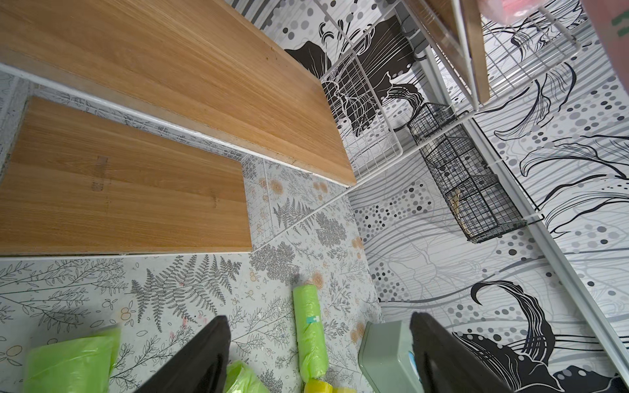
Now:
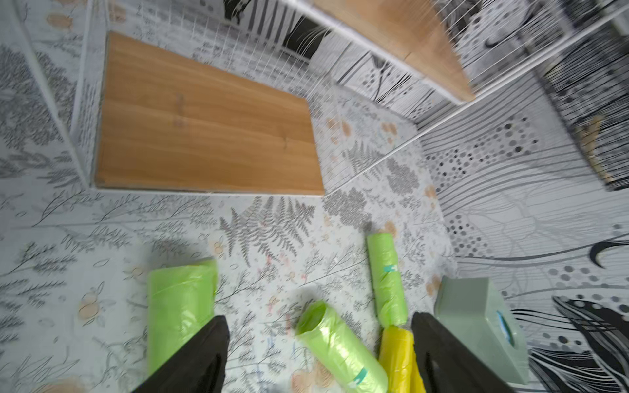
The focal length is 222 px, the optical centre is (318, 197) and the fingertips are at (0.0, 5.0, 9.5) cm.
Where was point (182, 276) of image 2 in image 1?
[73, 351]
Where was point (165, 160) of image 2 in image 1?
[74, 223]
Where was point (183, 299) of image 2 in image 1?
[70, 378]
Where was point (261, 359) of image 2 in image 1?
out of view
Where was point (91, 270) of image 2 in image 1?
out of view
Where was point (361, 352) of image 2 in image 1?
out of view
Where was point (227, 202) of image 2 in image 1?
[143, 264]
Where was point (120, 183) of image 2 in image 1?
[12, 250]
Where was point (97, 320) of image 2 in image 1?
out of view
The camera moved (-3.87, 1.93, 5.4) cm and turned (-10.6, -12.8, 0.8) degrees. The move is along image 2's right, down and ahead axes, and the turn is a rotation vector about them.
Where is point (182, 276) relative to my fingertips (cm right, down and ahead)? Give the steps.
In image 1: (73, 351)
Lens distortion: small
Corrected for the turn = (73, 351) rotated by (10.6, 12.8, -0.8) degrees = (179, 279)
Shift in x = 179 - 182 = -3 px, too small to triangulate
Estimated depth ~ 20.5 cm
Right of the camera ~ -12.6 cm
Down from the camera ~ 6.8 cm
From the fingertips = (right, down, depth) - fingertips = (-12.6, 6.8, 20.5) - (0.0, 5.0, 9.5) = (-12.6, 1.8, 11.0) cm
If I closed now, would that point be between the fingertips? no
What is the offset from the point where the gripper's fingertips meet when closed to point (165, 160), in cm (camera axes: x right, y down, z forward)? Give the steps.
In image 1: (74, 223)
Lens distortion: small, but non-square pixels can throw off triangulation
Estimated depth ~ 25.9 cm
Right of the camera ~ -17.9 cm
Down from the camera ~ -4.1 cm
From the fingertips = (right, down, depth) - fingertips = (-17.9, -4.1, 25.9) - (0.0, 5.0, 9.5) = (-17.9, -9.1, 16.4) cm
If I closed now, would that point be between the fingertips? no
